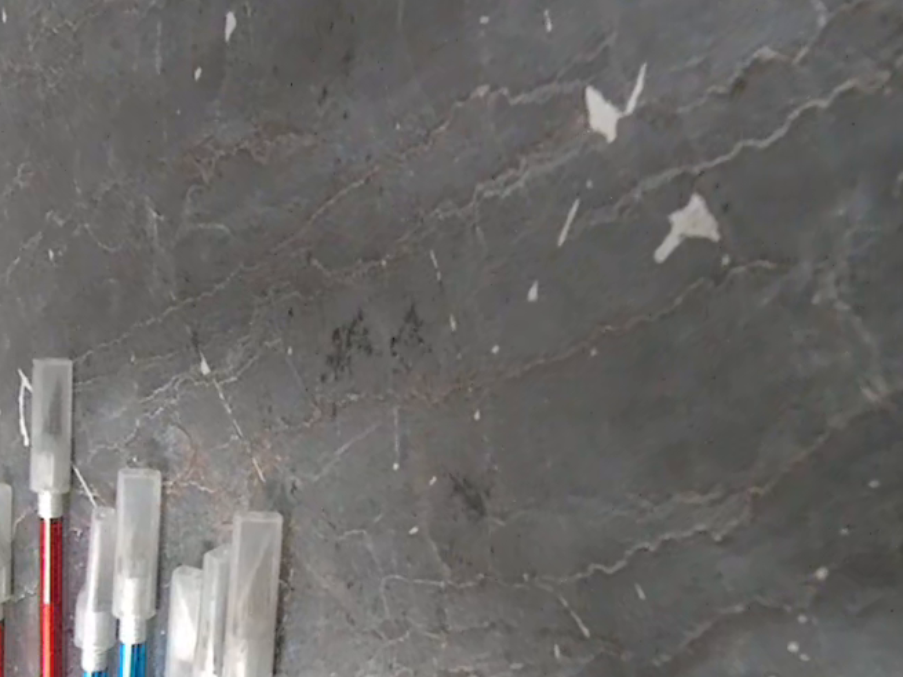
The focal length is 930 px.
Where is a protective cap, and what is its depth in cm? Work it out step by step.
Location: (141, 488)
Opposite edges: (135, 643), (140, 468)
Size in the image = √((140 − 135)² + (643 − 468)²) = 175 px
Real size ≈ 4.7 cm
Depth = focal length × real size ÷ size in the image = 930 × 4.7 ÷ 175 = 25.0 cm
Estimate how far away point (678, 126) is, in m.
0.145
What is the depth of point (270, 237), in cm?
22.0
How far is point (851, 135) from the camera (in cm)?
12.8
